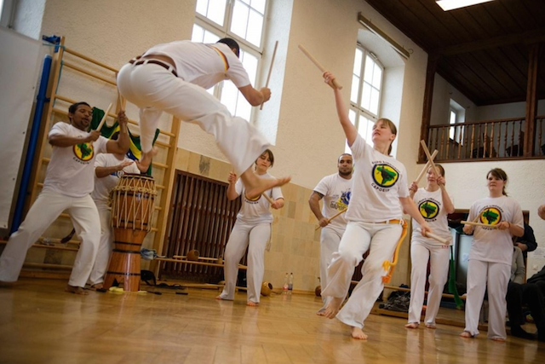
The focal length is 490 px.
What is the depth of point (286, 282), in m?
8.266
